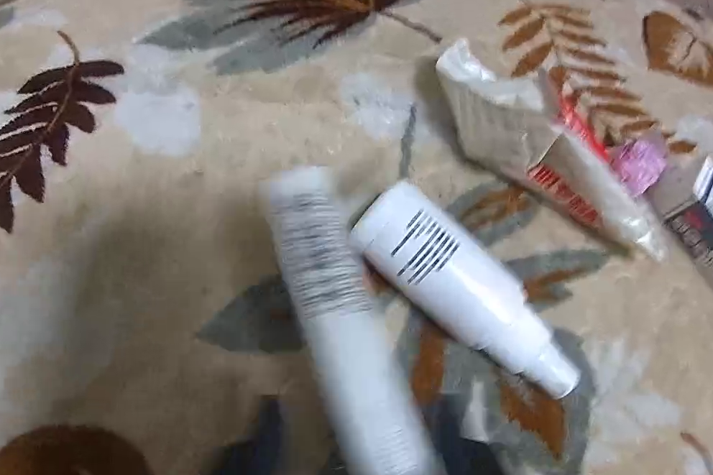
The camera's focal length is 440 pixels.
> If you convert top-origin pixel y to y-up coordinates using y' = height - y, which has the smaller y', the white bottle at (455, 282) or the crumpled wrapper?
The white bottle
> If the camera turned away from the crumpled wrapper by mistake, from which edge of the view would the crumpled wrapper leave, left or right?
Right
